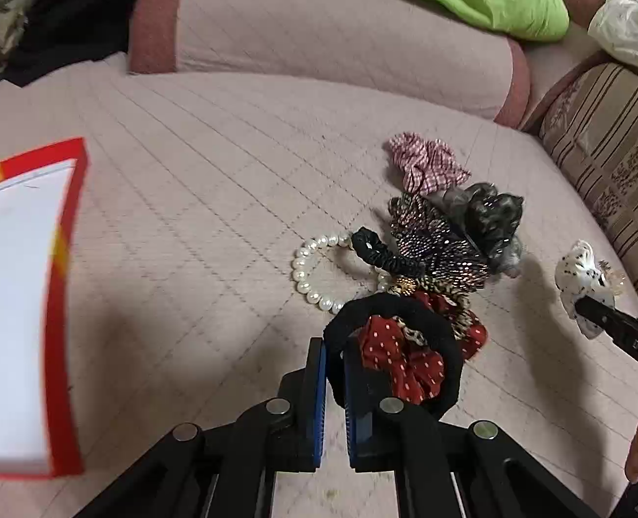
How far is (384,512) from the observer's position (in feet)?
0.396

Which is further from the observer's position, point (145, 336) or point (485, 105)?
point (485, 105)

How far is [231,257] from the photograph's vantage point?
196 mm

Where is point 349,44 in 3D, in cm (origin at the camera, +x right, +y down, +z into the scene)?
(4.2, -33.7, 38.7)

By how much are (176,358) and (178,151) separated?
18.5 centimetres

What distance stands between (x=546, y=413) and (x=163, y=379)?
28.3 cm

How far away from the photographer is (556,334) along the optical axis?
22.3 centimetres

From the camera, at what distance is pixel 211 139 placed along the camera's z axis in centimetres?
26.1

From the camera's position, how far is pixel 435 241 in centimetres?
20.4

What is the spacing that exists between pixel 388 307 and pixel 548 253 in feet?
0.993

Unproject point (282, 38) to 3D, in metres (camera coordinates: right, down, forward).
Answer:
(-0.059, -0.333, 0.367)

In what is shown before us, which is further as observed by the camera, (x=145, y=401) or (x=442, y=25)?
(x=442, y=25)

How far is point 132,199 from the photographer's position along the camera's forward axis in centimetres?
20.3

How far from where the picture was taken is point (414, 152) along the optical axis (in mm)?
272

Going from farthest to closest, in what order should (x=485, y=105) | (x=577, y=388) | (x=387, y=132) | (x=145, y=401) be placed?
(x=485, y=105) → (x=387, y=132) → (x=577, y=388) → (x=145, y=401)

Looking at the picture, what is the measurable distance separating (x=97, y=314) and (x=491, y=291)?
303mm

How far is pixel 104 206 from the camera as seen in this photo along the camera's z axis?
0.633 ft
